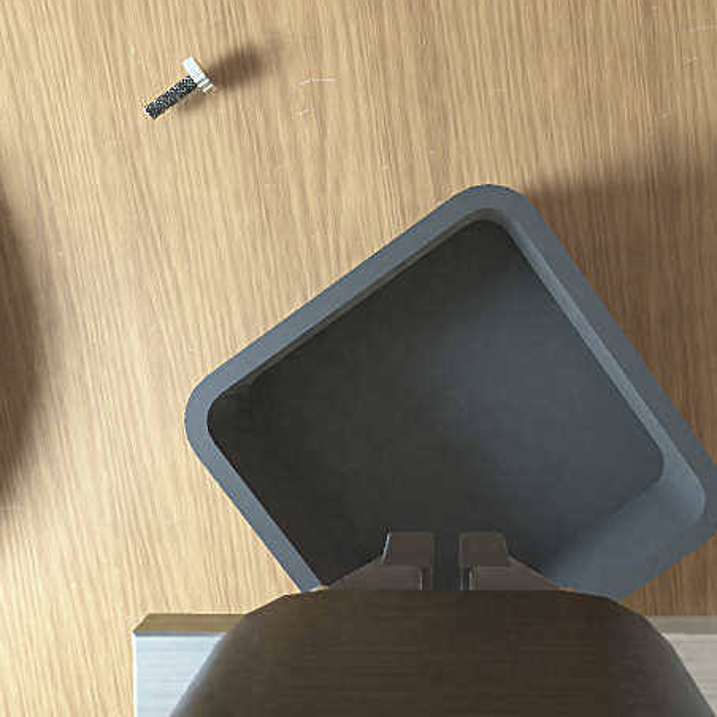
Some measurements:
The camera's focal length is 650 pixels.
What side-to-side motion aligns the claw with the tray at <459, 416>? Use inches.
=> Right: 0.2 inches.
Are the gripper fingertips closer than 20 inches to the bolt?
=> Yes.
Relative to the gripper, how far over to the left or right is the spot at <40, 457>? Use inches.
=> Left: 6.8 inches.
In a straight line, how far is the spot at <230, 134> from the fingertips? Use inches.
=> 7.8 inches.
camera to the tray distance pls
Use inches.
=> 10.7 inches.
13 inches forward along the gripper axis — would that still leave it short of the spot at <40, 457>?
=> No.
